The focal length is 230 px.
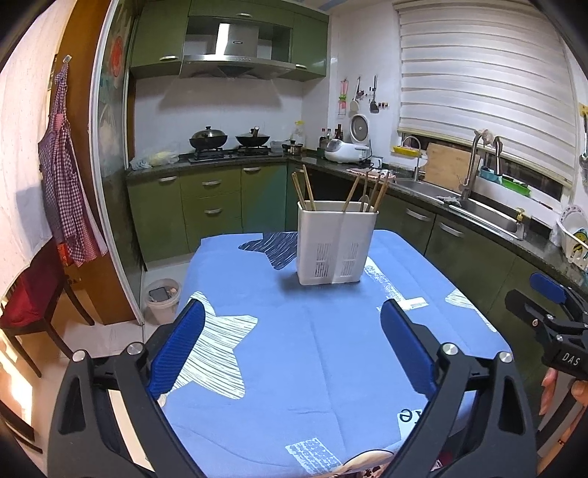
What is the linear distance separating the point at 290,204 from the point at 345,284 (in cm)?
152.0

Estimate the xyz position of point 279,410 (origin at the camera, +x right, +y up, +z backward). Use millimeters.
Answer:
(-16, -206, -218)

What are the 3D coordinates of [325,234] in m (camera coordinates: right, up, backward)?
(0.059, 0.011, -0.396)

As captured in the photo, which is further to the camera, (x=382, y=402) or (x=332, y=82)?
(x=332, y=82)

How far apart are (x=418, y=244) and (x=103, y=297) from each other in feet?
5.552

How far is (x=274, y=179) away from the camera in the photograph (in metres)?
1.802

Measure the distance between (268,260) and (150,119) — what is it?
1.897 meters

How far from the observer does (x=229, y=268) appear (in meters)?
0.487

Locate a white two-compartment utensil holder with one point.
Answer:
(335, 243)

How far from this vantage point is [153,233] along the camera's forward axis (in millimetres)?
1481

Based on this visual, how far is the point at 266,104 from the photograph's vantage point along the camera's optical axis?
198.1cm

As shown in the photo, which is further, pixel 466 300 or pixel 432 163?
pixel 432 163

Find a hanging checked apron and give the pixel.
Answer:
(64, 177)

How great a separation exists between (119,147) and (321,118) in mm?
1783

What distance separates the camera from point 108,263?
87.2cm

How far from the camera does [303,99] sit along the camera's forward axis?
2.117 m

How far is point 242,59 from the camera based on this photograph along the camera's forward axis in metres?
1.297

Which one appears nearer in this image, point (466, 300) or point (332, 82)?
point (466, 300)

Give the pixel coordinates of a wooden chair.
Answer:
[33, 305]

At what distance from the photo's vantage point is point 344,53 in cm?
156.0

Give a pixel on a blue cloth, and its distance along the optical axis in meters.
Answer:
[312,349], 0.308 meters

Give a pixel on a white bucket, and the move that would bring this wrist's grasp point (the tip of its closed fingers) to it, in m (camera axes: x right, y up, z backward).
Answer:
(162, 300), offset (-0.741, -0.304, -0.978)
